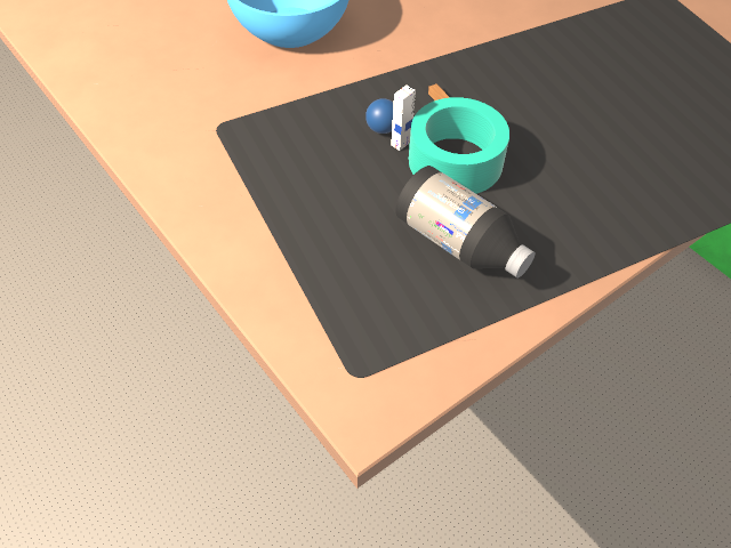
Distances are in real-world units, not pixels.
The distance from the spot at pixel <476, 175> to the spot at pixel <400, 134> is 104 millimetres.
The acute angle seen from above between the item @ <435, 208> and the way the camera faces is 49°.
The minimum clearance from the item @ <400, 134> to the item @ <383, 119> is 6 millimetres.
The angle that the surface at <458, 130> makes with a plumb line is 0°.
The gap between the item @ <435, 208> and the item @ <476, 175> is 9 millimetres.
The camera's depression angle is 53°.
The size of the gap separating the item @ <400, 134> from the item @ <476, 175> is 5 millimetres.
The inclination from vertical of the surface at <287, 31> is 16°.
